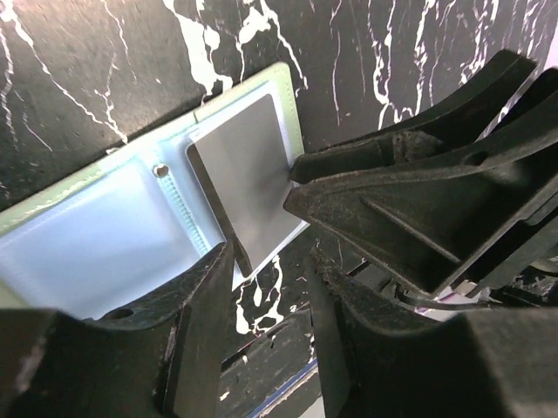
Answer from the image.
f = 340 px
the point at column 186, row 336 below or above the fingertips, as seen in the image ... below
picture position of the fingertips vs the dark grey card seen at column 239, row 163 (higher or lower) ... lower
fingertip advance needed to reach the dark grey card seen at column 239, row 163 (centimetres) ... 4.5
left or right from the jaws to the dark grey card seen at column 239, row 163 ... left
